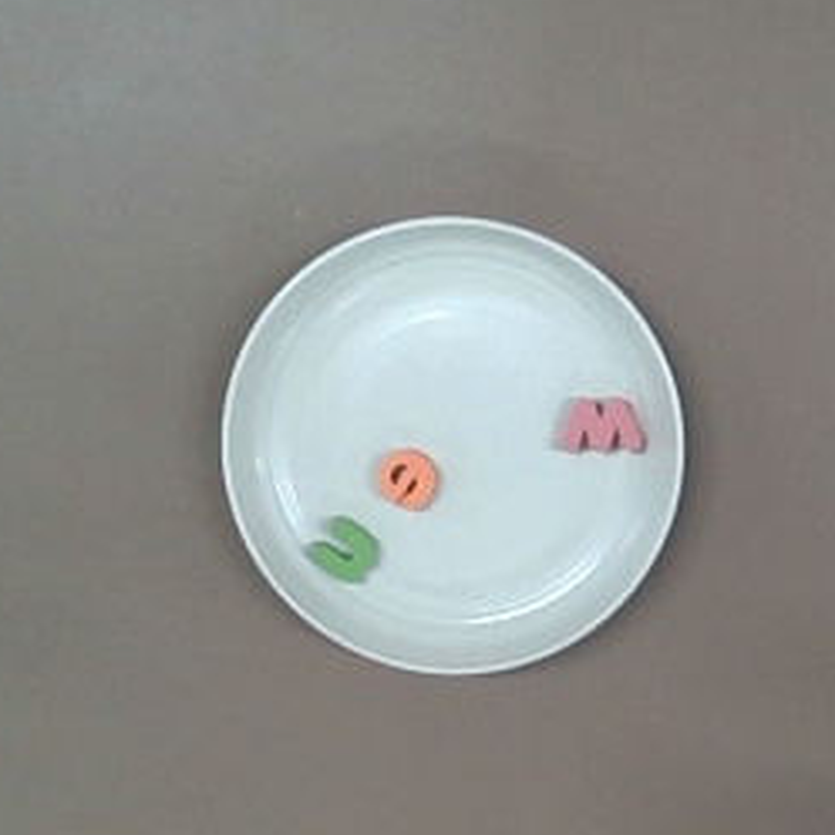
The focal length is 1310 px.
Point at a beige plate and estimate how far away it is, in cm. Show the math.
Pixel: (469, 318)
Edge pixels: (220, 446), (685, 446)
Span in the image = 685 - 220 = 465 px
Actual span ≈ 20.1 cm
Distance from the camera = focal length · actual span / span in the image = 1310 · 20.1 / 465 = 56.6 cm
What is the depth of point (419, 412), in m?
0.578
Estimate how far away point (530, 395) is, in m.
0.575
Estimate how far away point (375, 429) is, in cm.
57.9
